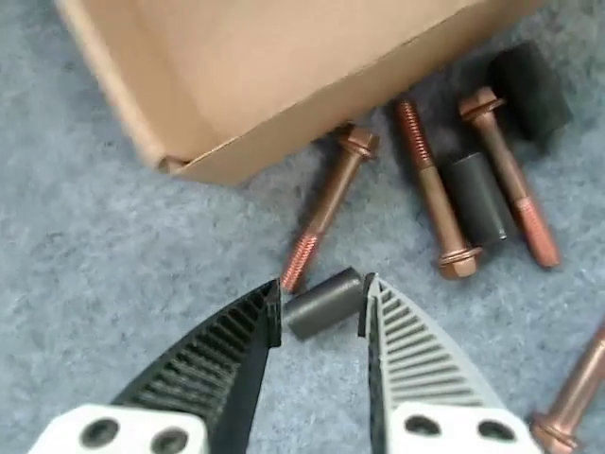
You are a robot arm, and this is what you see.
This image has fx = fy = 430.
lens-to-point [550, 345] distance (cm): 16.5
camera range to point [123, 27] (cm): 15.1
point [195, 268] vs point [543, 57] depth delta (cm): 3.2
